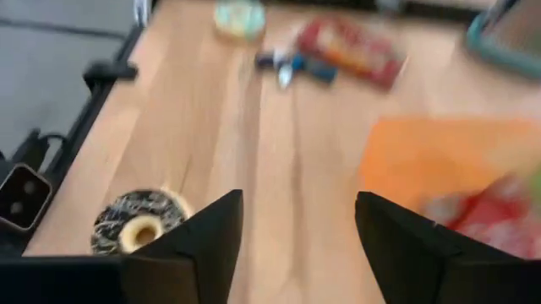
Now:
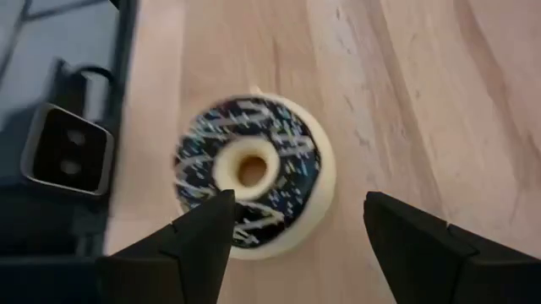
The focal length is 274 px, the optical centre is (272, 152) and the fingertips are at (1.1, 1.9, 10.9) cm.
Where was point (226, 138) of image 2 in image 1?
[135, 213]
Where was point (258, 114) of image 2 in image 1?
[159, 204]
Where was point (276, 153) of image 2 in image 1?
[162, 229]
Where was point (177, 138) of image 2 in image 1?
[102, 203]
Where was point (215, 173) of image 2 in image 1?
[121, 233]
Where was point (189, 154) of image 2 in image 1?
[107, 218]
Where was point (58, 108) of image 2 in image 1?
[26, 165]
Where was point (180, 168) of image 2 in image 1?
[99, 226]
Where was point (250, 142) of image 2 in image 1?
[149, 219]
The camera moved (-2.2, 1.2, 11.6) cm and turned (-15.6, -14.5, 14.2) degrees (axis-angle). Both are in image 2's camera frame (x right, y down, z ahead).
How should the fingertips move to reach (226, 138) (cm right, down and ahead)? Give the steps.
In image 1: (135, 213)
Lens distortion: small, but the point shifts too little to triangulate reliably
Depth by eye ≈ 13.4 cm
Right of the camera = (x − centre x) × depth ÷ focal length = (226 − 272) × 13.4 ÷ 274 = -2.2 cm
Down from the camera = (y − centre y) × depth ÷ focal length = (138 − 152) × 13.4 ÷ 274 = -0.7 cm
Offset = (right, down, depth) − fingertips = (-2.2, -0.7, 13.4) − (1.1, 1.9, 10.9) = (-3.3, -2.6, 2.5) cm
Would closing now pinch that exact spot? no
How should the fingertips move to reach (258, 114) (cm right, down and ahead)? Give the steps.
In image 1: (159, 204)
Lens distortion: small
Without the rotation = (159, 204) rotated by (15.6, 14.5, -14.2) degrees = (241, 144)
Shift in y = 144 − 114 = 30 px
Pixels from centre = 144 − 152 = -8 px
Depth = (focal length × move down − pixels from centre × move ahead) ÷ shift = (274 × 1.2 − (-8) × 11.6) ÷ 30 = (328.8 − (-92.8)) ÷ 30 = 421.6 ÷ 30 = 14.1 cm
Right of the camera = (x − centre x) × depth ÷ focal length = (258 − 272) × 14.1 ÷ 274 = -0.7 cm
Down from the camera = (y − centre y) × depth ÷ focal length = (114 − 152) × 14.1 ÷ 274 = -2.0 cm
Offset = (right, down, depth) − fingertips = (-0.7, -2.0, 14.1) − (1.1, 1.9, 10.9) = (-1.8, -3.9, 3.2) cm
Would closing now pinch that exact spot? no
